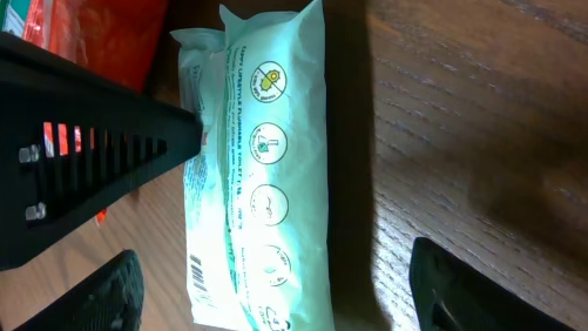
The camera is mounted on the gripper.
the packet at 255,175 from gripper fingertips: 3.5 centimeters
